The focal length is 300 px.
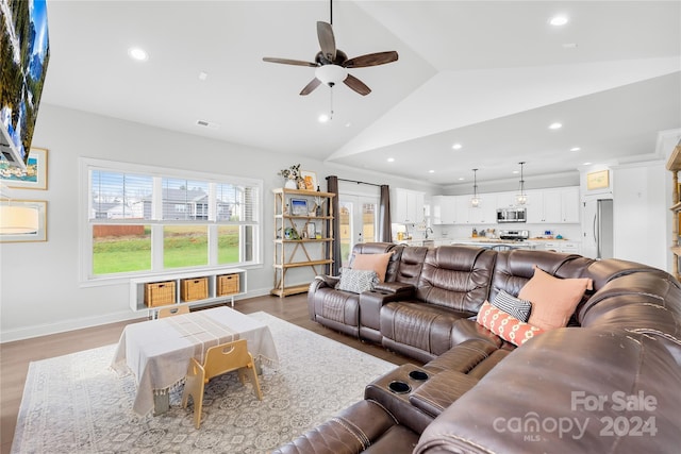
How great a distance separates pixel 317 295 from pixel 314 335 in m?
0.49

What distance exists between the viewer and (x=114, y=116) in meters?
3.98

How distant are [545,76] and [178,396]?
4972 millimetres

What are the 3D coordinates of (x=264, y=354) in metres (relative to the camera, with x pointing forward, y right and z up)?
(2.48, -0.62, -1.05)

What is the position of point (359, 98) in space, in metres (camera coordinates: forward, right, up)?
(4.49, 0.28, 1.91)

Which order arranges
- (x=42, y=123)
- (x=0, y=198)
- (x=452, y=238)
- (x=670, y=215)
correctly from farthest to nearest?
1. (x=452, y=238)
2. (x=670, y=215)
3. (x=42, y=123)
4. (x=0, y=198)

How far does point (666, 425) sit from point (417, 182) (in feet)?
30.3

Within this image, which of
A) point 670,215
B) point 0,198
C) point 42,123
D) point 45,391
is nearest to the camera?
point 45,391

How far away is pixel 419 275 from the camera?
3514mm

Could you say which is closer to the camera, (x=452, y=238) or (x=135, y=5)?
(x=135, y=5)

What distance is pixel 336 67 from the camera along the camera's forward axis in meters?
2.62

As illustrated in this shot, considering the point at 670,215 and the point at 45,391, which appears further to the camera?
the point at 670,215

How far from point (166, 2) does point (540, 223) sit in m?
9.12

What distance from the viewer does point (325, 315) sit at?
367 centimetres

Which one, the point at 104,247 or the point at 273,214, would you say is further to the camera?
the point at 273,214

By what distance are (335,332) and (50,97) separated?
4293mm

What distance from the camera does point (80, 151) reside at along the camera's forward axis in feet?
12.4

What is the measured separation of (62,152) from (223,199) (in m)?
2.10

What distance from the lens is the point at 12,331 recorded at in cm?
337

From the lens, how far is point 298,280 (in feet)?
20.0

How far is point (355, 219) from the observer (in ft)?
24.2

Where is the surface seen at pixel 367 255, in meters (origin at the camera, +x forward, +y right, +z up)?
(3.96, 0.35, -0.38)

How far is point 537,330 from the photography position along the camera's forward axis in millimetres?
2078
